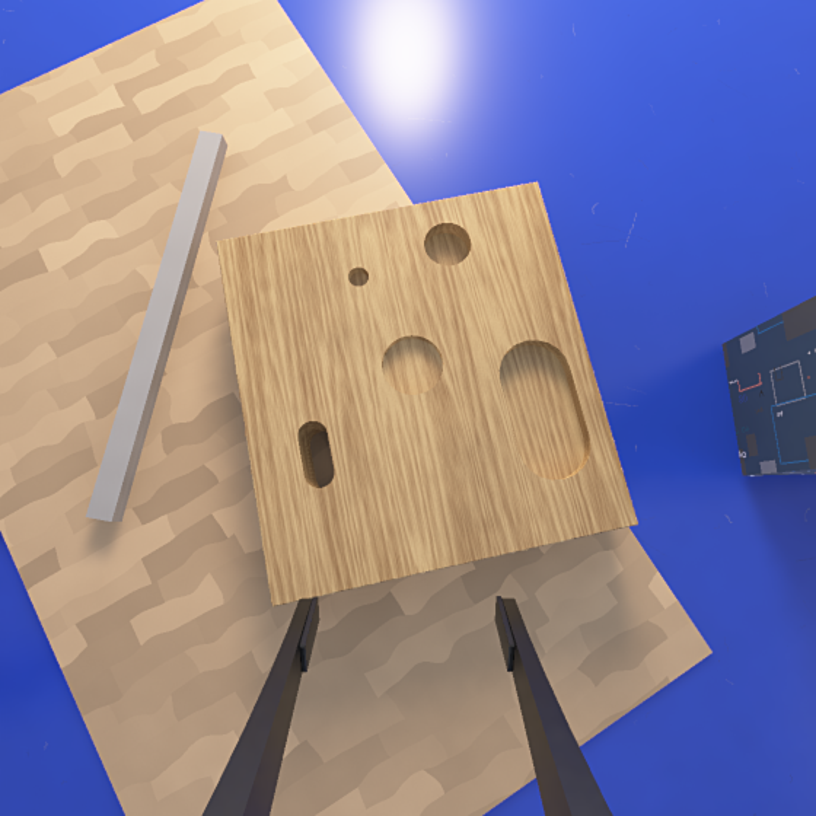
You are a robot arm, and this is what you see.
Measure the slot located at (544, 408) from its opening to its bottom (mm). 7
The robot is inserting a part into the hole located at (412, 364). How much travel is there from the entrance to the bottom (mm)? 4
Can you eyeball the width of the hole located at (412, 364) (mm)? 27
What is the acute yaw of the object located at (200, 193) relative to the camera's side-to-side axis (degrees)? 80
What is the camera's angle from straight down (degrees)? 11
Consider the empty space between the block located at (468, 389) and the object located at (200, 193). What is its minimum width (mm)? 23
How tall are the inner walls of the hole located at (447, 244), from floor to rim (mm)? 10
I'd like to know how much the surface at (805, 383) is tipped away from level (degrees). 90
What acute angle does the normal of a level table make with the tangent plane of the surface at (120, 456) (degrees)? 89
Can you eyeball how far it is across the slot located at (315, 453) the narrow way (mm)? 13
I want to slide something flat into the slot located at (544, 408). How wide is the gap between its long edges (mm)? 32
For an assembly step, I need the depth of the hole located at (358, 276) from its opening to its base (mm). 5
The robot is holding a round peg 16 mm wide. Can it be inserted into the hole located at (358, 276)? no
